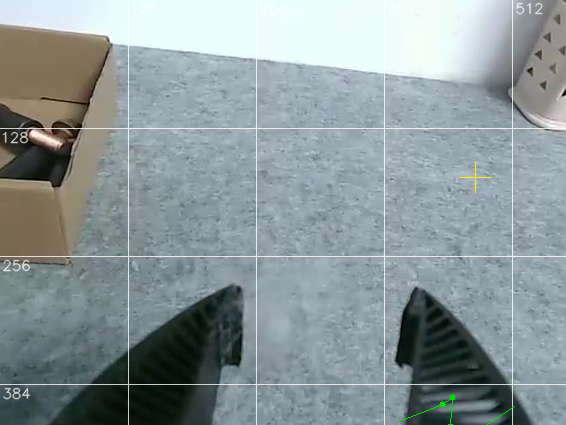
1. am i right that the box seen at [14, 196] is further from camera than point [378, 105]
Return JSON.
{"result": false}
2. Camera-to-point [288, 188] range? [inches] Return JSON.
{"result_in": 12.6}
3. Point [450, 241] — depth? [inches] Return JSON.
{"result_in": 12.1}
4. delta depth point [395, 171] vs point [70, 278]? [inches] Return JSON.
{"result_in": 4.4}
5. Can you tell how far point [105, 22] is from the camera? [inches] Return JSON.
{"result_in": 16.4}
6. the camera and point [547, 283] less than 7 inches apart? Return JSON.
{"result": false}
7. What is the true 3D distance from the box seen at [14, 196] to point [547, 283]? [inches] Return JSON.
{"result_in": 11.4}
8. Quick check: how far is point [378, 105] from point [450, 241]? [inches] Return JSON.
{"result_in": 6.3}
